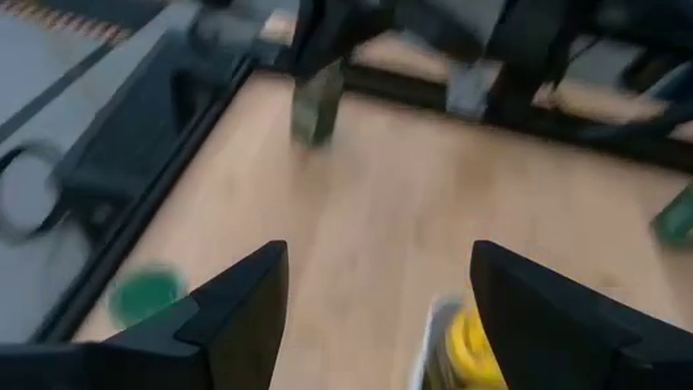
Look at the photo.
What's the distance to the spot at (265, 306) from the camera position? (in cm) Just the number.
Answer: 8.3
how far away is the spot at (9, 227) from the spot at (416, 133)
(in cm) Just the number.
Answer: 128.5
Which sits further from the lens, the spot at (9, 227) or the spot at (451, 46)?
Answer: spot at (9, 227)
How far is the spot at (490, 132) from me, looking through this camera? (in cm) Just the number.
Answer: 58.9
